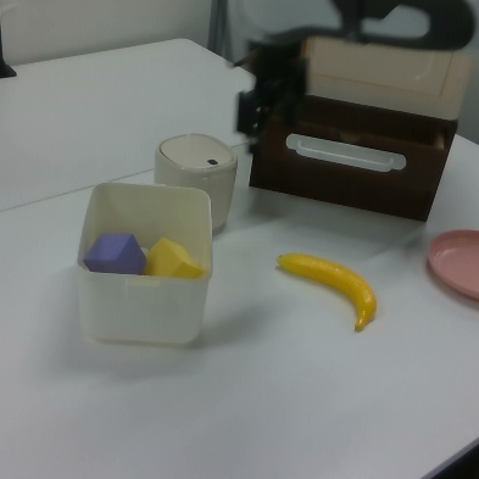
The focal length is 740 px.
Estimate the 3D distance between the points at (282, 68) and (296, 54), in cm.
2.6
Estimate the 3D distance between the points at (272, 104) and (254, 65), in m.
0.06
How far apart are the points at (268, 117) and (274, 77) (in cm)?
6.0
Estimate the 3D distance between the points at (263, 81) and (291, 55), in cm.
4.9
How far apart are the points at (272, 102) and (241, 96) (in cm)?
5.0
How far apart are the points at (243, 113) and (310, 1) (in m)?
0.25
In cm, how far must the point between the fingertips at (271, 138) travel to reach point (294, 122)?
4.6
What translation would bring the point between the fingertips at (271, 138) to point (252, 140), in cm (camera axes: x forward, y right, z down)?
-5.6, -3.0, 0.9
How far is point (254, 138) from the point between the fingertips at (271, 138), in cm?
6.5
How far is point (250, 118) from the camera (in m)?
0.96
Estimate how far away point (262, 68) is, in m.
0.95
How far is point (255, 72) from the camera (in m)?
0.96
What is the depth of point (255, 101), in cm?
94.8
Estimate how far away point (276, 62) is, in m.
0.94
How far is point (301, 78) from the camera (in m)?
1.04
